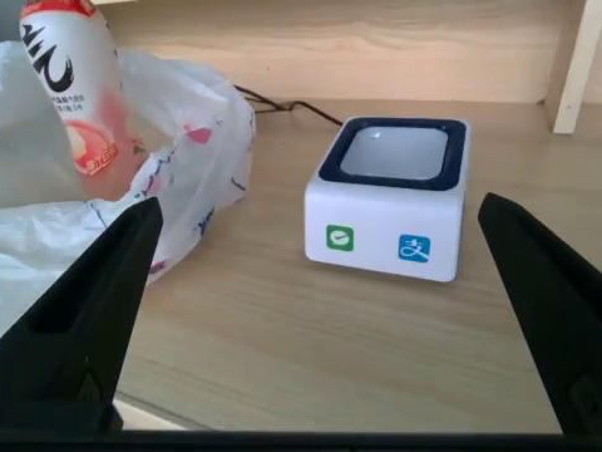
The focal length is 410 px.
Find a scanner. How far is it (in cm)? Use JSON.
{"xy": [391, 215], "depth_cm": 24.5}
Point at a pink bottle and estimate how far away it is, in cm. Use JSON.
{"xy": [69, 87], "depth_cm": 32.2}
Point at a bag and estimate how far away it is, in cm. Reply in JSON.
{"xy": [19, 263], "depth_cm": 23.9}
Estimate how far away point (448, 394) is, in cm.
19.3
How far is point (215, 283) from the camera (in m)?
0.278
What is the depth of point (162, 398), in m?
0.209
